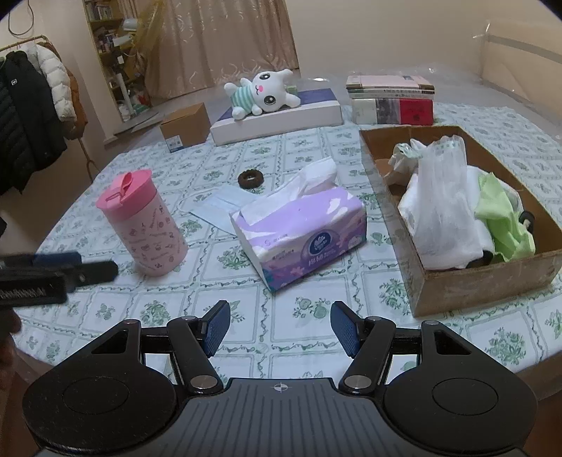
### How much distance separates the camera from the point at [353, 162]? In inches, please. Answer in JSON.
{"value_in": 18.4}

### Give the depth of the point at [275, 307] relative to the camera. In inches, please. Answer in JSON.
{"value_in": 11.0}

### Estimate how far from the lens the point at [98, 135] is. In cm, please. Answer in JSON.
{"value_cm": 147.0}

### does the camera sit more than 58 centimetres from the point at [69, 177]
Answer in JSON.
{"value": true}

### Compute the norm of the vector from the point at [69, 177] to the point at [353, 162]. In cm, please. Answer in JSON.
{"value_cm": 172.2}

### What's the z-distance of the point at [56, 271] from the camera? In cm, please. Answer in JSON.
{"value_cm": 12.4}

